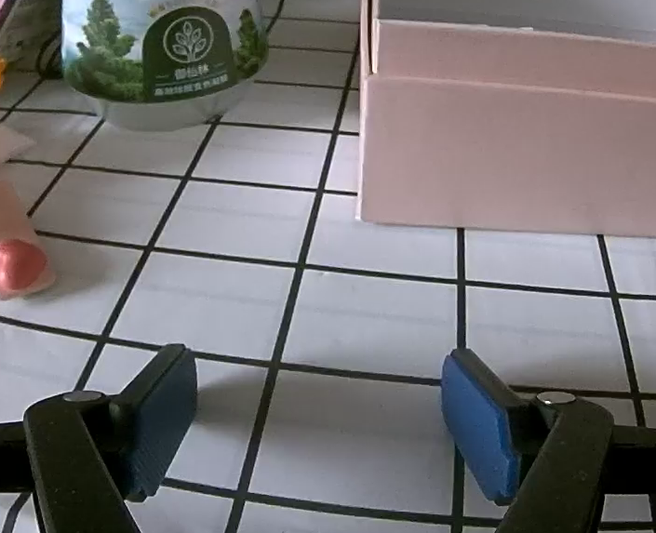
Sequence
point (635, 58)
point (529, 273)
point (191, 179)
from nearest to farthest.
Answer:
1. point (635, 58)
2. point (529, 273)
3. point (191, 179)

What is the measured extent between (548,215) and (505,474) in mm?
127

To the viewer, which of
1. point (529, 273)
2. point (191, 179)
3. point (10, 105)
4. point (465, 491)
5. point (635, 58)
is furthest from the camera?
point (10, 105)

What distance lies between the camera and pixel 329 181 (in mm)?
238

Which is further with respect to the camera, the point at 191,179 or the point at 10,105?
the point at 10,105

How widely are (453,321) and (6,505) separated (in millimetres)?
124

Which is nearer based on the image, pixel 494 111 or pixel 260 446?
pixel 260 446

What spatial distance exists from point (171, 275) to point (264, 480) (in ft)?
0.243

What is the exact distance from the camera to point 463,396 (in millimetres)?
128

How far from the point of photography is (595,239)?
217 millimetres

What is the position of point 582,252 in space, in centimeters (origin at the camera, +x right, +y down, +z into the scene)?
(8.0, -0.3, 21.2)

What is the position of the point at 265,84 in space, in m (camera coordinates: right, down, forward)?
(-0.027, -0.078, 0.291)

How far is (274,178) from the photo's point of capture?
23.9cm

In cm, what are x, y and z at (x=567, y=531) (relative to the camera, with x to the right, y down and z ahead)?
(2.6, 2.9, 6.9)

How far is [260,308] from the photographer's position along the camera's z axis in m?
0.192

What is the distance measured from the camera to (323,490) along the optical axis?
15.0 centimetres

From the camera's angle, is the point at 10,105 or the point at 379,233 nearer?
the point at 379,233

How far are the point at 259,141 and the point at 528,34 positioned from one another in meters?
0.115

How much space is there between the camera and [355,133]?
262 mm

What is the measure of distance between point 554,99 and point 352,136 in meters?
0.092

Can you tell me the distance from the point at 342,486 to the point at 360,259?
0.078m

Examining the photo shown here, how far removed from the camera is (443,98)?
0.619 ft

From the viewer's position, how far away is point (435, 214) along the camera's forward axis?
0.709 feet
